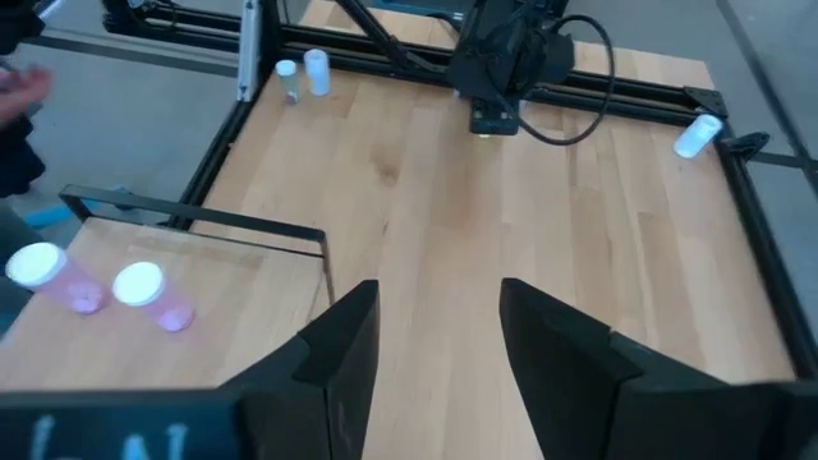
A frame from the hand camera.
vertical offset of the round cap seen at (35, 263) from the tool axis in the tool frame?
Down by 0.053 m.

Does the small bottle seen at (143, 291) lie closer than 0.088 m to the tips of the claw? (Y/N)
N.

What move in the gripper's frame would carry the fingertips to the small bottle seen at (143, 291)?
Left by 0.168 m, down by 0.067 m, forward by 0.117 m.

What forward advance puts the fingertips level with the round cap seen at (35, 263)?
Around 0.126 m.

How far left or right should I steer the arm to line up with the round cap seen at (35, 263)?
Left by 0.237 m.

